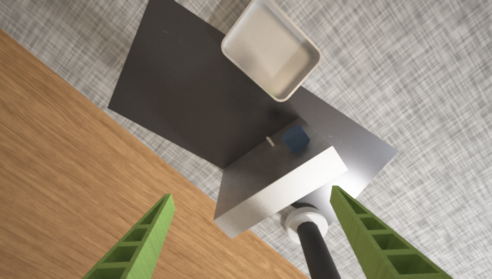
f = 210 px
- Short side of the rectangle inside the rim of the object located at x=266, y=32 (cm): 9
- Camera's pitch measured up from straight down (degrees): 20
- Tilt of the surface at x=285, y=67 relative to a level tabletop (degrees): 0
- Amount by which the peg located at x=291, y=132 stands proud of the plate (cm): 2
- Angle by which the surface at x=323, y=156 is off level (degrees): 1
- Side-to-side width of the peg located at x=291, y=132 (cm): 3
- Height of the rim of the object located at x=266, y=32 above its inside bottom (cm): 3
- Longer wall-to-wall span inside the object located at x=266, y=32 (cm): 13
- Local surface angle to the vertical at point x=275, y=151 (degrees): 0
